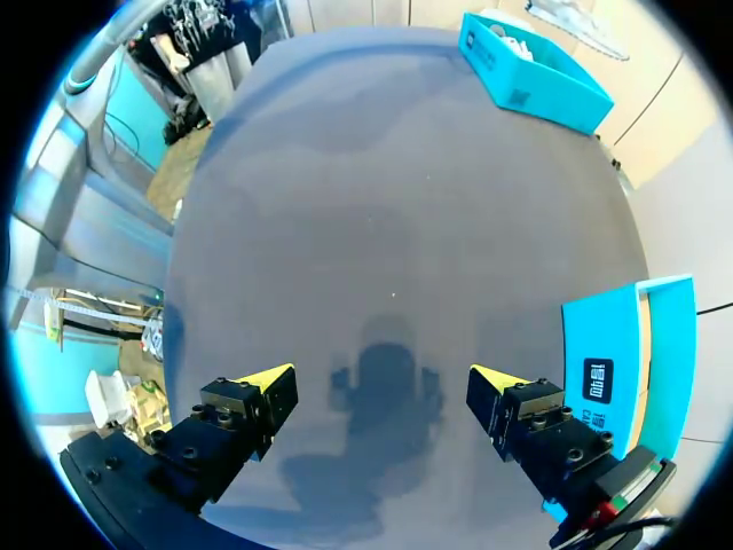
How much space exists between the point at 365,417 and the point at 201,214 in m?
0.417

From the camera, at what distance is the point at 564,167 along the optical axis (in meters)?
0.332

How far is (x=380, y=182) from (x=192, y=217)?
1.119 feet

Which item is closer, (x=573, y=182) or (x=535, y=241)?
(x=535, y=241)

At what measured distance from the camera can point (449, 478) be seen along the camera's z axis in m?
0.233

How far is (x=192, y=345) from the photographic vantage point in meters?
0.276

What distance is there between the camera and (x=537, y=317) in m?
0.277

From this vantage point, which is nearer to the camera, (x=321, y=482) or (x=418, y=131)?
(x=321, y=482)

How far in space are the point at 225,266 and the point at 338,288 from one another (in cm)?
18.2

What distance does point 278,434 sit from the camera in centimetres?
25.1

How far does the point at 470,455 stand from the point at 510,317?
0.191m

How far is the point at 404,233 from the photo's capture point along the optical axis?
305 millimetres

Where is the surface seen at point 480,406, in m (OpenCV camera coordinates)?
(0.047, 0.059, 0.098)

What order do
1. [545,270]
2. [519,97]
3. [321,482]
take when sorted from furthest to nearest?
1. [519,97]
2. [545,270]
3. [321,482]

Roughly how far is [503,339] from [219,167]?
555 millimetres

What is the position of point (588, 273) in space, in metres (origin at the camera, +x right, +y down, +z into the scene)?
(0.334, -0.014, 0.288)

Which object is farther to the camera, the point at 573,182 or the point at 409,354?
the point at 573,182

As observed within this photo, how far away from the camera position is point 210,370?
26.9 cm

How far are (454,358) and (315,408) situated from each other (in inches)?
7.11

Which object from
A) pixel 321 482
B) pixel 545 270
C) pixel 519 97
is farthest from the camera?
pixel 519 97

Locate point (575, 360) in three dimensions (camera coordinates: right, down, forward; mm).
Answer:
(281, 115, 255)

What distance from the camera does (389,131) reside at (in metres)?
0.347

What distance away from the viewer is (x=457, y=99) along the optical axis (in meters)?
0.369
